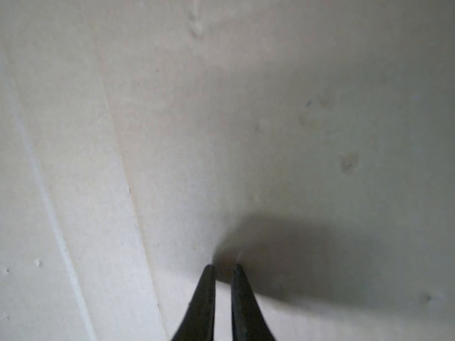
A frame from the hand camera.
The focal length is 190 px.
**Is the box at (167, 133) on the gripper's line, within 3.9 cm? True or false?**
false

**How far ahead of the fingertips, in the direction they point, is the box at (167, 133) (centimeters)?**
2.4

